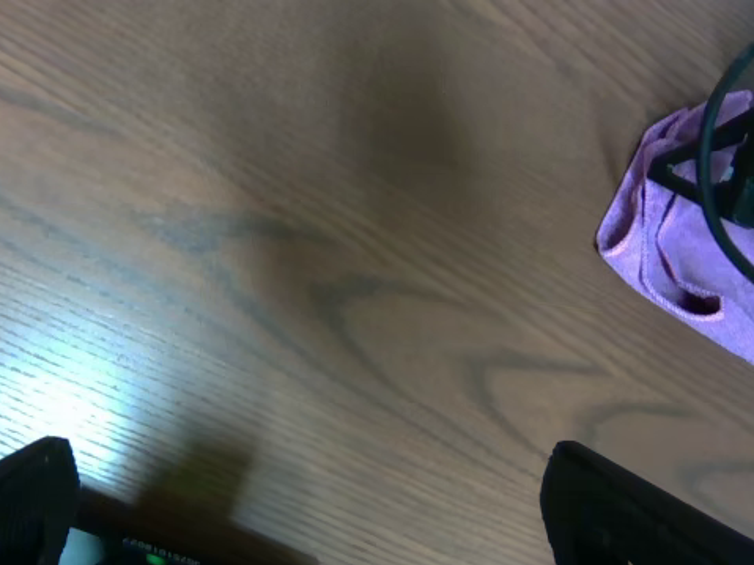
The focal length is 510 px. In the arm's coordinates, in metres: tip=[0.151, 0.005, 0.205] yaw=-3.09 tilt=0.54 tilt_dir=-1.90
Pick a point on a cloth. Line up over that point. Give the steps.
Cloth: at (655, 243)
Spot straight below the gripper: (223, 354)
Gap right in the picture ≈ 0.303 m
Gap up in the picture ≈ 0.077 m
Picture right, in the arm's axes = (cos(yaw), sin(yaw)) = (cos(-3.09), sin(-3.09)) = (-0.999, -0.052)
Picture up, in the arm's axes = (-sin(yaw), cos(yaw)) = (0.052, -0.999)
Move = gap right * picture right + gap up * picture up = 0.303 * (-0.999, -0.052) + 0.077 * (0.052, -0.999) = (-0.299, -0.093) m
Goal = tip + move = (0.151, 0.005) + (-0.299, -0.093) = (-0.148, -0.088) m
Distance to move = sqrt((-0.299)^2 + (-0.093)^2) = 0.313 m
Lined up before the move (within 0.02 m)? 0.313 >= 0.02, so no
